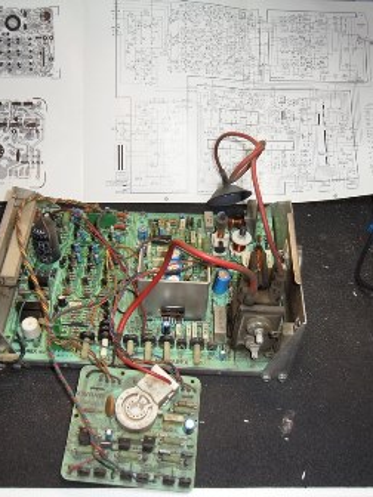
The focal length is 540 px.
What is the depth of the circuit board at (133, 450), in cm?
49.1
